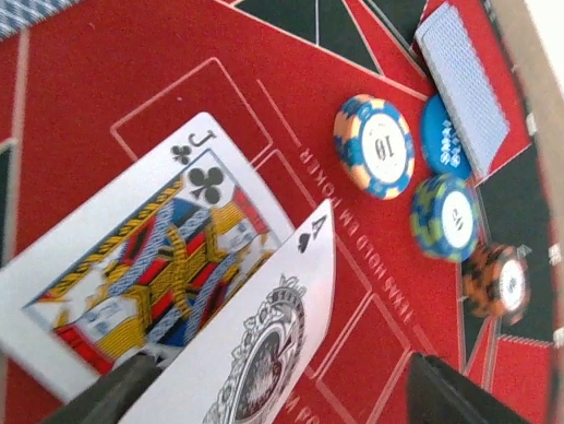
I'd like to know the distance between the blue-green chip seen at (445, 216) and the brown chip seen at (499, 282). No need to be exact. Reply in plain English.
Straight line: 5 cm.
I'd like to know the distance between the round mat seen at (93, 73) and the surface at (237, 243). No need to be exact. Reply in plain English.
Straight line: 6 cm.
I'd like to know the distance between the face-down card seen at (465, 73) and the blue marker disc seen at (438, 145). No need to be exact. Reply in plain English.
Straight line: 5 cm.
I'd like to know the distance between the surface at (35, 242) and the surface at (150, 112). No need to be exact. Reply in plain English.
Straight line: 5 cm.
